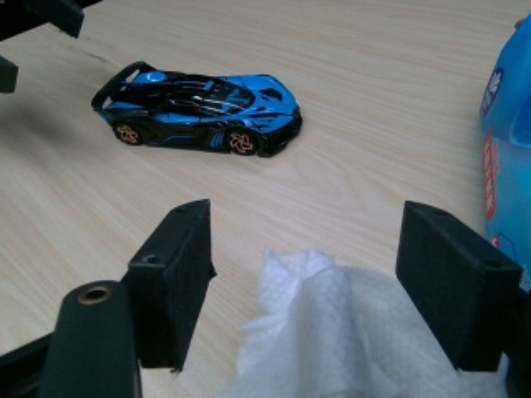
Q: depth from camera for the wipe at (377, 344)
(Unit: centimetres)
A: 14.7 centimetres
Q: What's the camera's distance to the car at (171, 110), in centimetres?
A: 25.5 centimetres
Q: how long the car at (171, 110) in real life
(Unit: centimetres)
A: 15.5 centimetres
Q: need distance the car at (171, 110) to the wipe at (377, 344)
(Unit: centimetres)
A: 19.8 centimetres
